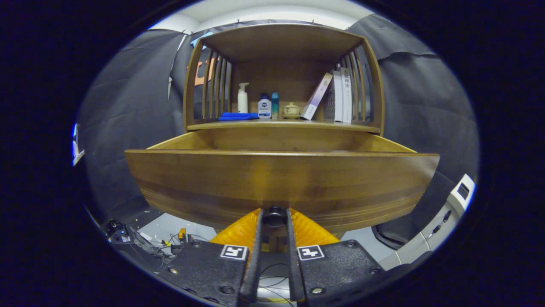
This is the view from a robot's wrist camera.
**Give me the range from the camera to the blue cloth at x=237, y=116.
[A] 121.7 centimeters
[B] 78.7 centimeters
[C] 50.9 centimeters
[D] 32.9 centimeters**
[C] 50.9 centimeters

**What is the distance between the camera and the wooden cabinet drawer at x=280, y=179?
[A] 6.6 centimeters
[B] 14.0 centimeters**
[B] 14.0 centimeters

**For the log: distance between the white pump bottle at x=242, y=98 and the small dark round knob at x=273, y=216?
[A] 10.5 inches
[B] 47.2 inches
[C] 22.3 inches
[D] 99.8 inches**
[C] 22.3 inches

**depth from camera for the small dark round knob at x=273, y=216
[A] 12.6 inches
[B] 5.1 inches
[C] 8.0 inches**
[B] 5.1 inches

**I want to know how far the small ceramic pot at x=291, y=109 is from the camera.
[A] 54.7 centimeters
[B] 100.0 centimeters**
[A] 54.7 centimeters

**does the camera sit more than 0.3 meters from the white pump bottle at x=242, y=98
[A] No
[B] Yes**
[B] Yes

